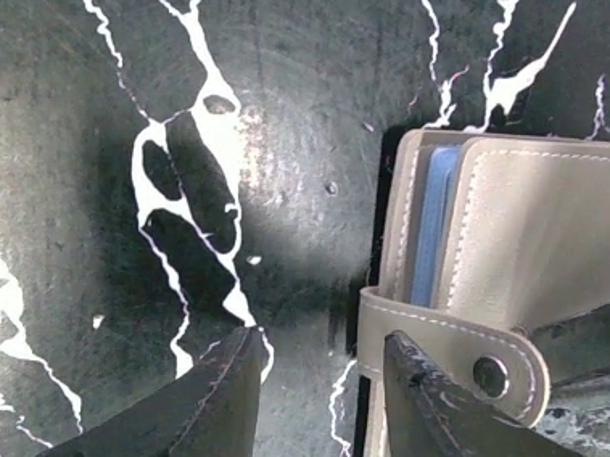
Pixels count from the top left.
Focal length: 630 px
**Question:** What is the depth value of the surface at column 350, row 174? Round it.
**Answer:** ~16 centimetres

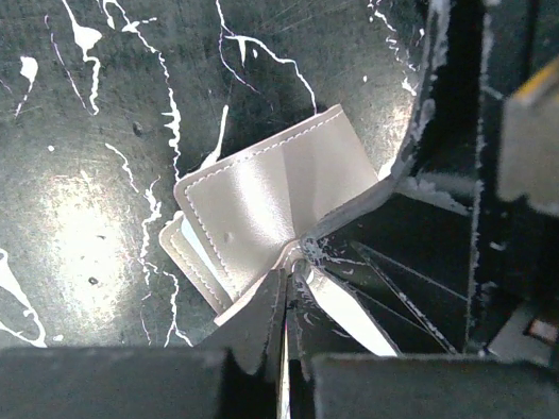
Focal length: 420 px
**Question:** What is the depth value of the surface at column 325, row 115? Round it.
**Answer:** ~16 centimetres

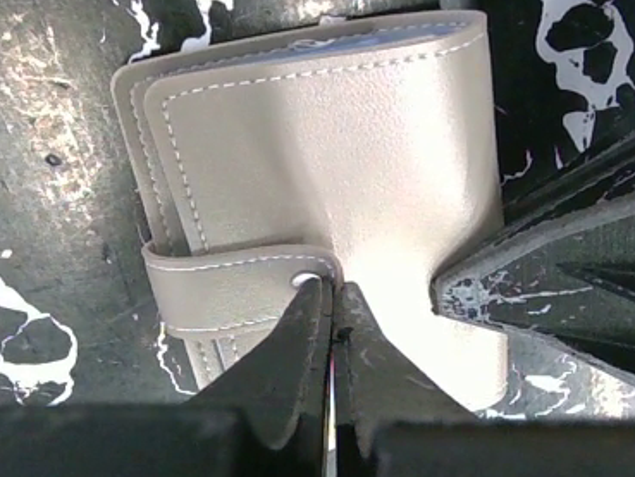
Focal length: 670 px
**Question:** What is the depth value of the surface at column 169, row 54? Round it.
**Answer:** ~14 centimetres

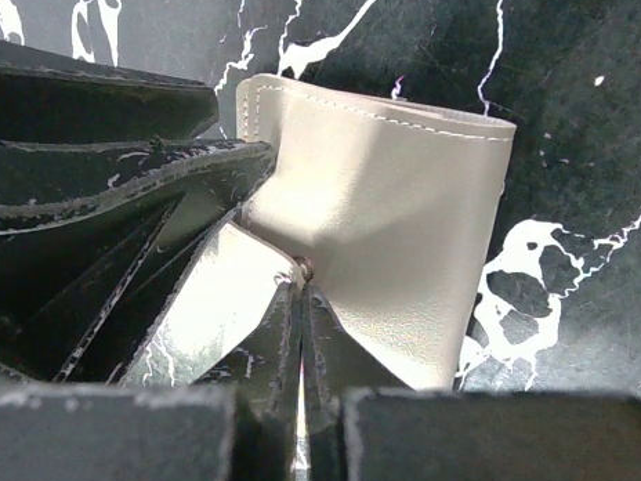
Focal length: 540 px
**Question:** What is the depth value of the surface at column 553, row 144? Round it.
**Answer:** ~13 centimetres

